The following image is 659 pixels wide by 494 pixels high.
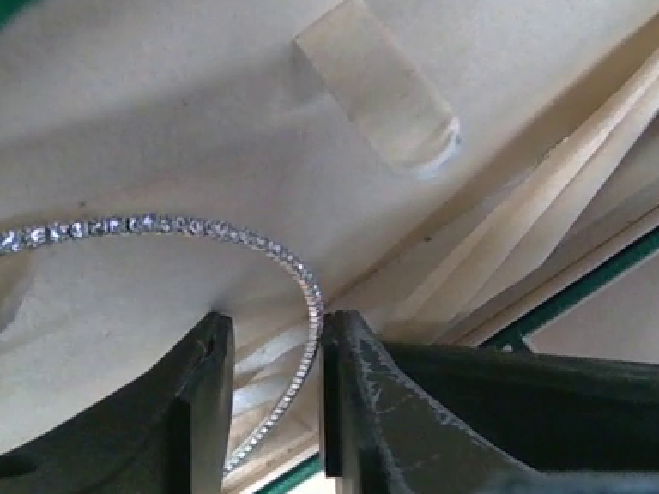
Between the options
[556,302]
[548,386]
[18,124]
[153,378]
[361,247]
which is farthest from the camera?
[556,302]

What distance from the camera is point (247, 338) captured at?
163mm

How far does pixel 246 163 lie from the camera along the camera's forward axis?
100mm

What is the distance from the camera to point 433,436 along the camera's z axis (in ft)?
0.28

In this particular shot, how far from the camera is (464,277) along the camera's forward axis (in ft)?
0.55

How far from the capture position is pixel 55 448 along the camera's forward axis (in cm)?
7.9

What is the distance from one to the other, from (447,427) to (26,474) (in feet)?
0.15

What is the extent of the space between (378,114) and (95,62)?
2.6 centimetres

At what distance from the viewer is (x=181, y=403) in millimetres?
95

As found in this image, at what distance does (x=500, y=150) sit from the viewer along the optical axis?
5.85 inches

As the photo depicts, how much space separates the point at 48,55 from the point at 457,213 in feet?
0.40

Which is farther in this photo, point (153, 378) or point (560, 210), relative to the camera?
point (560, 210)

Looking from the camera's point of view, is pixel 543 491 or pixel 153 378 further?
pixel 153 378

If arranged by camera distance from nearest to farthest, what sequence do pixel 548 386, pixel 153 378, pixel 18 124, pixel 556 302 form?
pixel 18 124 < pixel 153 378 < pixel 548 386 < pixel 556 302

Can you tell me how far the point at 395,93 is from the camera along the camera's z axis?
0.225 ft

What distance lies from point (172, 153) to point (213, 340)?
44 mm

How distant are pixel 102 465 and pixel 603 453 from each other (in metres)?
0.09

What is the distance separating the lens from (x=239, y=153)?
9.6 centimetres

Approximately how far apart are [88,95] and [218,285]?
0.07 metres

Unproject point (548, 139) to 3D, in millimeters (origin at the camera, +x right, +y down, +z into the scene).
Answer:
(47, -23, 159)

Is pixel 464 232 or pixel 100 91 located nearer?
pixel 100 91

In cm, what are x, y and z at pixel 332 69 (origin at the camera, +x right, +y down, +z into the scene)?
(0.0, -1.8, 7.2)

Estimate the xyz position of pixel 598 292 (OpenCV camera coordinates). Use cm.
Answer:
(6.7, 1.1, 18.6)
